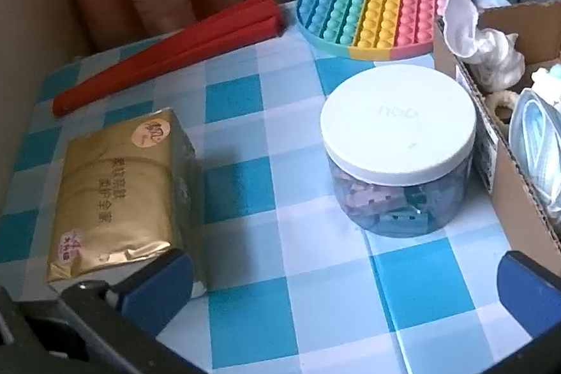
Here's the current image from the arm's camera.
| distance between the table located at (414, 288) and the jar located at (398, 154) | 0.082 meters |
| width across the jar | 0.082 meters |
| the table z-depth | 0.270 meters |
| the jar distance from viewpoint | 0.257 meters |
